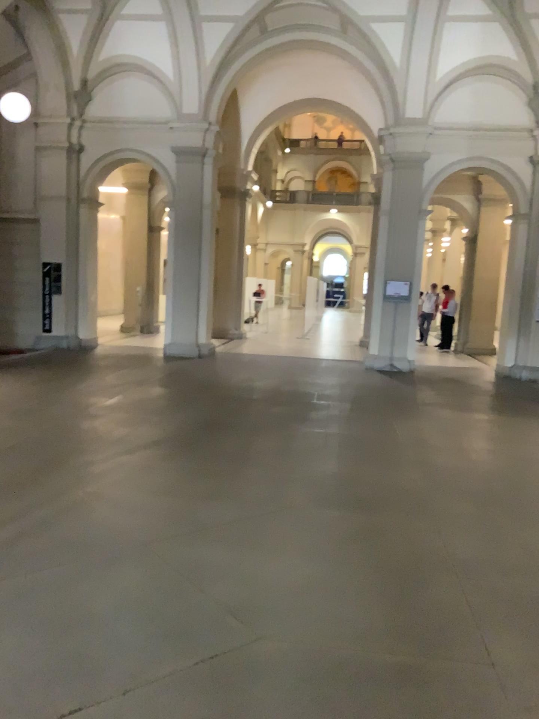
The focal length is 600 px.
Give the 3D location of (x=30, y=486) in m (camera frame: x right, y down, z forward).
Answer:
(-1.74, 0.98, 4.42)

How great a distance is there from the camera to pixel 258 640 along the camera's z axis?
8.85 ft

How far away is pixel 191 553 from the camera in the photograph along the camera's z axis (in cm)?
351

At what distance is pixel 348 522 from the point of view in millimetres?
4098

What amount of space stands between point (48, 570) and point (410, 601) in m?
1.91

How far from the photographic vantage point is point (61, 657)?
2.51 meters

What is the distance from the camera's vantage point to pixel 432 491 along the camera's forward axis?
15.7 ft

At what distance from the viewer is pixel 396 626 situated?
2.87 metres

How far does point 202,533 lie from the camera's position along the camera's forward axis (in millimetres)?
3793

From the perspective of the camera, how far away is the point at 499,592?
3.24m

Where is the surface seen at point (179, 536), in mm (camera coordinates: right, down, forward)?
(-549, 1142, 3732)

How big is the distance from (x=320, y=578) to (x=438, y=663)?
0.83 meters

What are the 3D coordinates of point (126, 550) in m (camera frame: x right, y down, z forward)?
(-0.82, 1.15, 3.50)

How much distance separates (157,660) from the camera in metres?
2.53
